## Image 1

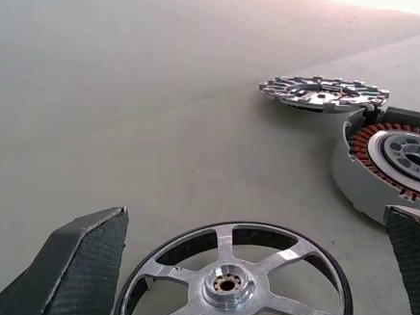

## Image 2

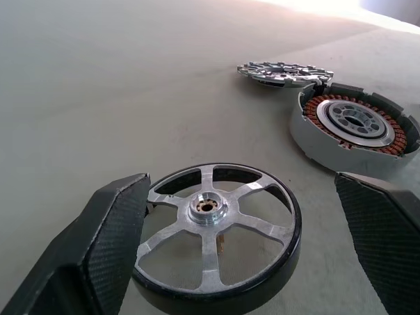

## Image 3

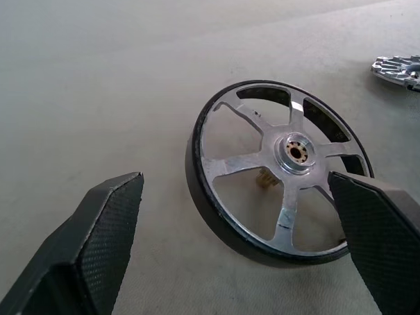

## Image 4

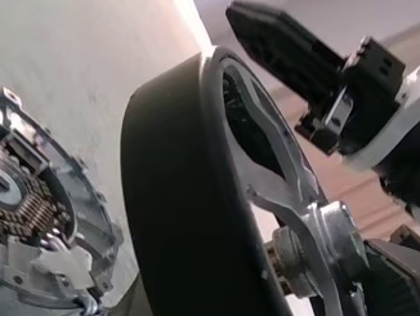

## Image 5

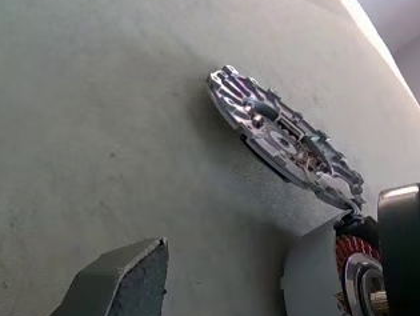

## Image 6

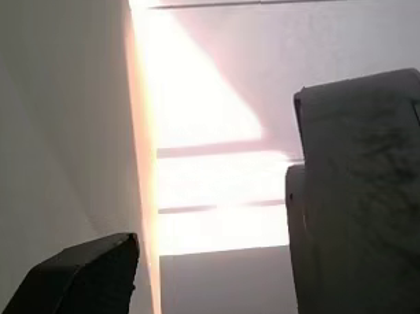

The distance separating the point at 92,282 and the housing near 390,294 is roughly 5 centimeters.
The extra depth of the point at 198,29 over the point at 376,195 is 67 centimeters.
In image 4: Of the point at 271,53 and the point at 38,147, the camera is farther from the point at 271,53.
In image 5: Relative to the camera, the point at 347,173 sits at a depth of 23 centimeters.
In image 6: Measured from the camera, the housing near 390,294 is 9 centimeters away.
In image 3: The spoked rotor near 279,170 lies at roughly 12 centimeters from the camera.
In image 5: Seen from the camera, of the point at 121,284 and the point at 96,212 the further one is the point at 96,212.
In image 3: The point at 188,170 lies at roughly 11 centimeters from the camera.
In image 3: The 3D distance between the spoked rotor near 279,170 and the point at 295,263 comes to 4 centimeters.
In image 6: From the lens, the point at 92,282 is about 8 centimeters away.
